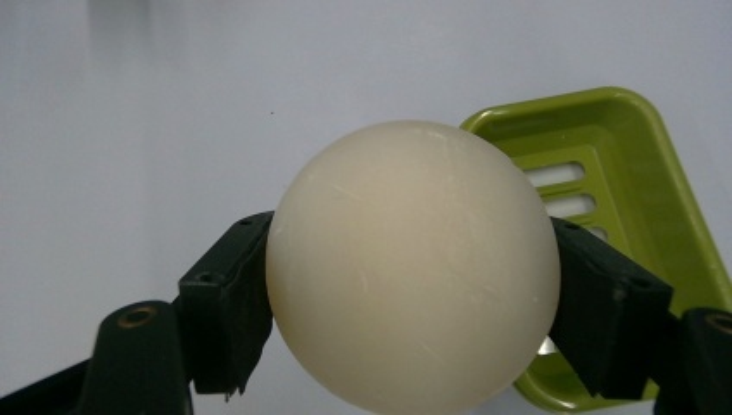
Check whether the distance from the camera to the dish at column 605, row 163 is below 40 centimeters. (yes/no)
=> Yes.
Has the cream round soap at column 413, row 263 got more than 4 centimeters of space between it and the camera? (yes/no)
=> Yes.
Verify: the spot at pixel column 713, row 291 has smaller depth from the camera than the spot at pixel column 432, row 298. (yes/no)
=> No.
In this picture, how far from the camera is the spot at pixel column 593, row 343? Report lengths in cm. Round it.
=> 7
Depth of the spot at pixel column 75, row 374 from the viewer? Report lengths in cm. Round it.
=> 6
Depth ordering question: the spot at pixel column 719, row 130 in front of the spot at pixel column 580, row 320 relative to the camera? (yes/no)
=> No.
